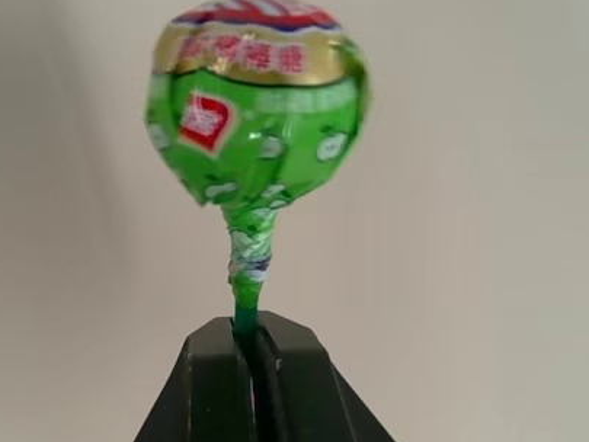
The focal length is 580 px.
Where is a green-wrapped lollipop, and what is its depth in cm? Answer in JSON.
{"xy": [259, 101], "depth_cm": 7.7}
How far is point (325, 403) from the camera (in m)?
0.069
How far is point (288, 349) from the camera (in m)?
0.078
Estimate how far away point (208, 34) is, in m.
0.080
